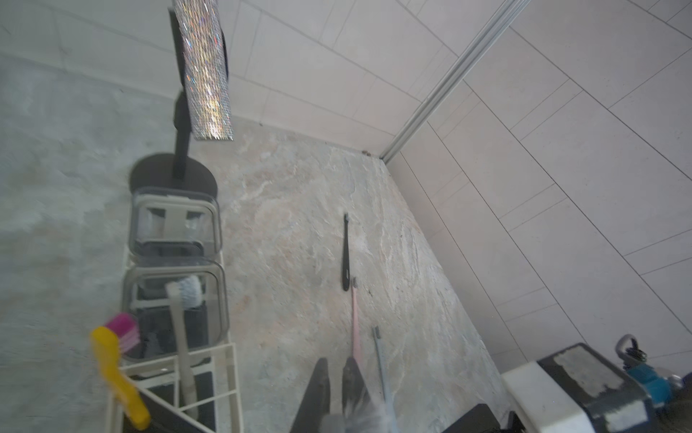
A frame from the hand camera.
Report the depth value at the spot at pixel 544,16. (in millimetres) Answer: Maybe 533 millimetres.
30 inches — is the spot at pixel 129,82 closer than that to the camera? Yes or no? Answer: Yes
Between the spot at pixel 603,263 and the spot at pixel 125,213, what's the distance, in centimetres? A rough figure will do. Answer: I get 81 centimetres.
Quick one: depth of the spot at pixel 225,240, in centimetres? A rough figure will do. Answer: About 37 centimetres.
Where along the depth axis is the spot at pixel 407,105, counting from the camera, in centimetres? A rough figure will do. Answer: I'd say 71 centimetres.
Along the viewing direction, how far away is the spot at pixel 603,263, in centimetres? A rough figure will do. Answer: That's 47 centimetres.
